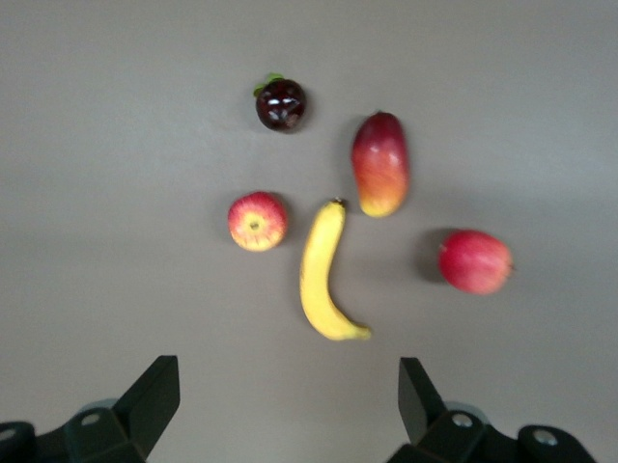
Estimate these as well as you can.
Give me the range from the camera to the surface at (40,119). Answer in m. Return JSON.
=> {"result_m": 0.492}
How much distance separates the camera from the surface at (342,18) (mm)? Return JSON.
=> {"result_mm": 452}
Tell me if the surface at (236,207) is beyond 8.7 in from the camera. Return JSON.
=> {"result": true}
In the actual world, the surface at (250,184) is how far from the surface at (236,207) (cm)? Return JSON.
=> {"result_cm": 6.5}
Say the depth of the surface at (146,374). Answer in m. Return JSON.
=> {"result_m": 0.132}
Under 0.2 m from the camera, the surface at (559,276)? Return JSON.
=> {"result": false}
